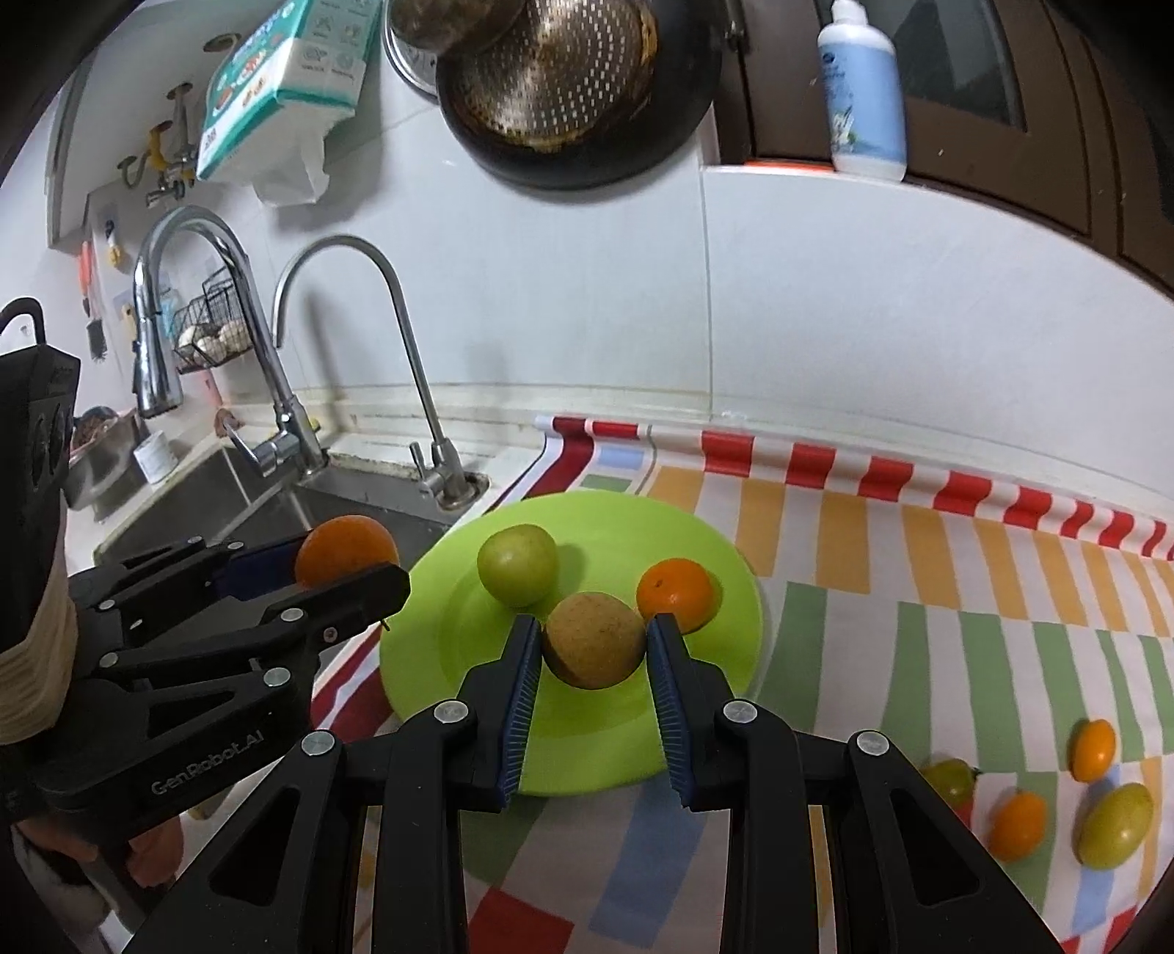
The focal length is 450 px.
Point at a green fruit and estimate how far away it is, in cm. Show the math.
Pixel: (518, 563)
Edges: (494, 533), (547, 598)
Size in pixels = √((547 − 494)² + (598 − 533)²) = 84 px
Actual size ≈ 4.9 cm
Depth = focal length × actual size / size in pixels = 450 × 4.9 / 84 = 26.2 cm
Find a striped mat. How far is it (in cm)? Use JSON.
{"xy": [918, 588], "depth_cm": 24.4}
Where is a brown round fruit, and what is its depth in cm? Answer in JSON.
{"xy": [593, 641], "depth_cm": 11.0}
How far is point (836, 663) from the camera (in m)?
0.216
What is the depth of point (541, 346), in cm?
39.8
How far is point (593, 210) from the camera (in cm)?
30.0
